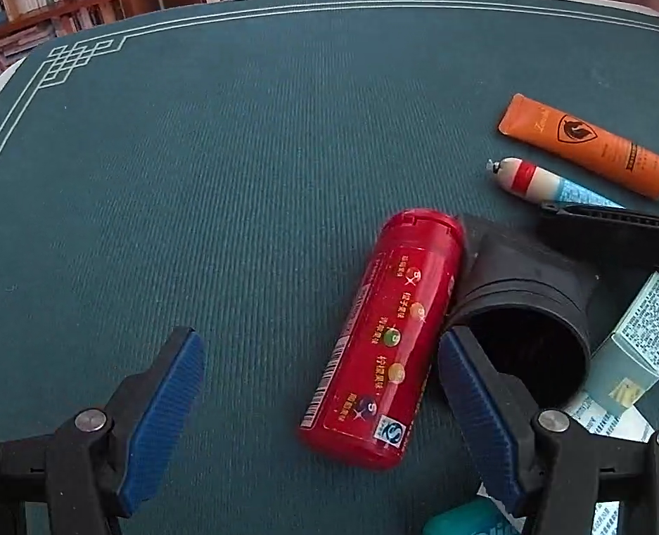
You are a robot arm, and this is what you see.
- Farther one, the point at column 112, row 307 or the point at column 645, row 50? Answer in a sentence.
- The point at column 645, row 50 is farther.
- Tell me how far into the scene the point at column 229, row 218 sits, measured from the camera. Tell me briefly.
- 192 millimetres, roughly.
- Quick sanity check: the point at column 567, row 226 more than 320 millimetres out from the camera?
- nope
